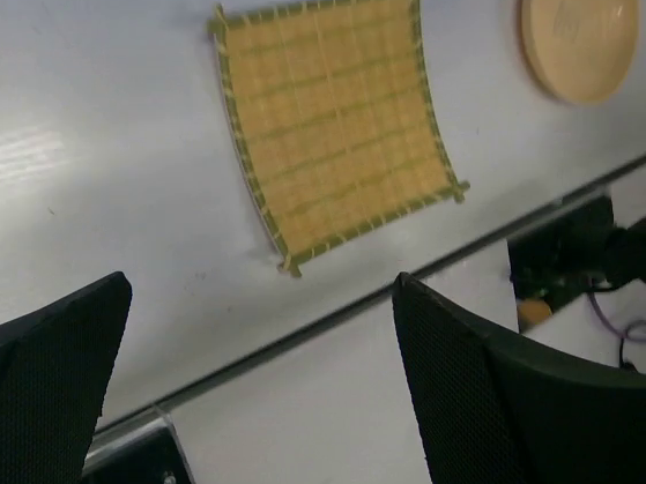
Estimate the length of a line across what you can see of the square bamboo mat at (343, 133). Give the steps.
True size ≈ 21.6 cm
Endpoints: (314, 0), (365, 232)
Size in pixels = √((365 − 314)² + (232 − 0)²) = 238 px
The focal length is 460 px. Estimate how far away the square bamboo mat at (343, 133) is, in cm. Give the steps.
Distance = focal length × true size ÷ size in pixels = 460 × 21.6 ÷ 238 = 41.7 cm
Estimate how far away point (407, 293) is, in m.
0.128
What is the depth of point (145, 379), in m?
0.364
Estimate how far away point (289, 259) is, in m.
0.400
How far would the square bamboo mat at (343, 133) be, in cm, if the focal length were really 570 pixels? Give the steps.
Distance = focal length × true size ÷ size in pixels = 570 × 21.6 ÷ 238 = 51.7 cm
